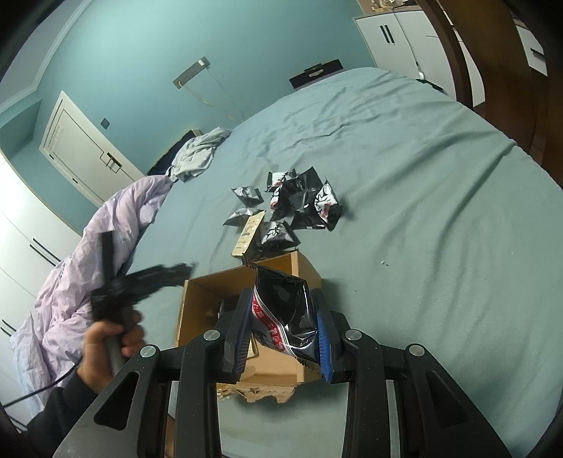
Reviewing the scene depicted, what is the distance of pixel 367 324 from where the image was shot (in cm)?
21.5

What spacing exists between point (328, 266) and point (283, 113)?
636 millimetres

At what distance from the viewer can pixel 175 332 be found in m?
0.36

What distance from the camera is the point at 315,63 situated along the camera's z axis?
1276 mm

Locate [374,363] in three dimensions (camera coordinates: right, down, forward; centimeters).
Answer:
(3.2, 4.3, 6.1)

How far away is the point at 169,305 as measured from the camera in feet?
1.35

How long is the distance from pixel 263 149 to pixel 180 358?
589 millimetres

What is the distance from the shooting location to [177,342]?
237mm

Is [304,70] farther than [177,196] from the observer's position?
Yes

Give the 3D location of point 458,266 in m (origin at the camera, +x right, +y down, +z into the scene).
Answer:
(0.200, 0.031, 0.183)

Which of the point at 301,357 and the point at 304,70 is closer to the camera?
the point at 301,357

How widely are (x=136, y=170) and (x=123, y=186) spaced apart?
0.30 m

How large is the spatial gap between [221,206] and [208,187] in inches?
6.56

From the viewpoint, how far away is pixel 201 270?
41.4 cm

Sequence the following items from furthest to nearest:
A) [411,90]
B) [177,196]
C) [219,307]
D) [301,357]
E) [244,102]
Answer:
1. [244,102]
2. [177,196]
3. [411,90]
4. [219,307]
5. [301,357]

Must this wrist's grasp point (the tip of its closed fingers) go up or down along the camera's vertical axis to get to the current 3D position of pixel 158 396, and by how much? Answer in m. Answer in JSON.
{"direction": "down", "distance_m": 0.018}

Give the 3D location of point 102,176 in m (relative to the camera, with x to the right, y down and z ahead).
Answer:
(-2.029, -0.711, 1.756)

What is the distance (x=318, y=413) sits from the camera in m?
0.18

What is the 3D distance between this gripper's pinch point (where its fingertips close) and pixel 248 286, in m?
0.17

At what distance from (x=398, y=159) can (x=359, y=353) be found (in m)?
0.33

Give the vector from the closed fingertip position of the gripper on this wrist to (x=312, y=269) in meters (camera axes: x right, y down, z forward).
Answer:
(0.034, -0.003, 0.114)

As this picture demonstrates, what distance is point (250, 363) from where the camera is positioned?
0.843 ft

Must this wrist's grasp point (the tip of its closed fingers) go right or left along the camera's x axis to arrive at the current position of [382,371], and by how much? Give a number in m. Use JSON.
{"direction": "right", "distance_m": 0.032}

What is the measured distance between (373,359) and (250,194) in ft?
1.33

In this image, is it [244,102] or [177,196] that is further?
[244,102]

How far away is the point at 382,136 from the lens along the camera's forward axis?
1.177 feet

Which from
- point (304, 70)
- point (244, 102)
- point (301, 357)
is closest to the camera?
point (301, 357)
